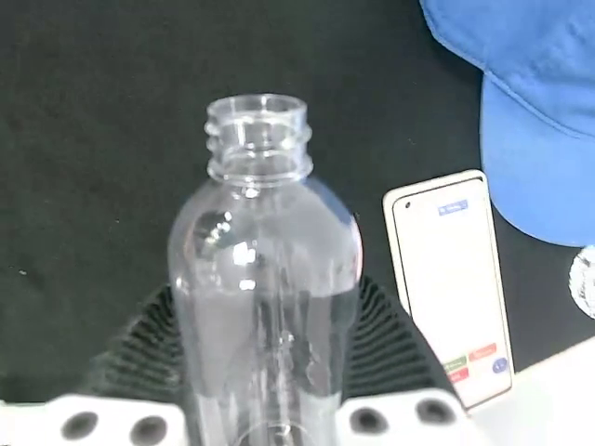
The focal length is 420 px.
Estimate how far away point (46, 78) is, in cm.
20.1
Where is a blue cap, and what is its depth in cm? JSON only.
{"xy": [530, 103], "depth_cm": 27.6}
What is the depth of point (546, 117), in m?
0.26
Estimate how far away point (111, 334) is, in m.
0.22
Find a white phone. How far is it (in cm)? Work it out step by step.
Position in the image: (446, 280)
Edge pixels: (432, 179), (473, 406)
Span in the image = √((473 - 432)² + (406 - 179)²) = 231 px
Real span ≈ 15.5 cm
Distance = focal length × real span / span in the image = 420 × 15.5 / 231 = 28.2 cm
